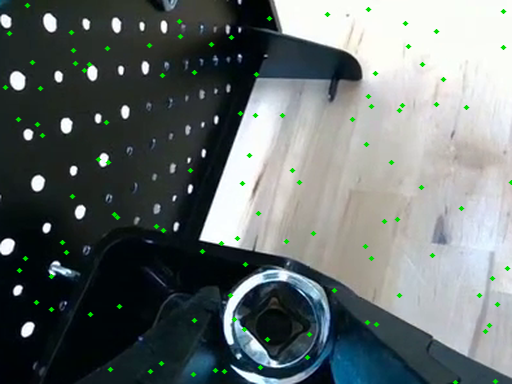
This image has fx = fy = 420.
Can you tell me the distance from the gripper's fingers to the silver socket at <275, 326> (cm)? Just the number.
0.9
